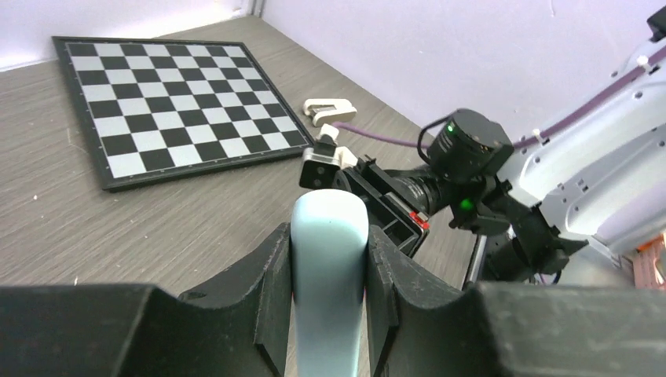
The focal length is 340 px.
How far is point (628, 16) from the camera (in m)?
0.544
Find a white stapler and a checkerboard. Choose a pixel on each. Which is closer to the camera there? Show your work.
White stapler: at (327, 110), depth: about 64.9 cm
Checkerboard: at (186, 114), depth: about 50.8 cm
Compare the depths: 50.8 < 64.9
Closer: checkerboard
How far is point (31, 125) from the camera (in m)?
0.426
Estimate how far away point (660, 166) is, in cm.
35.2
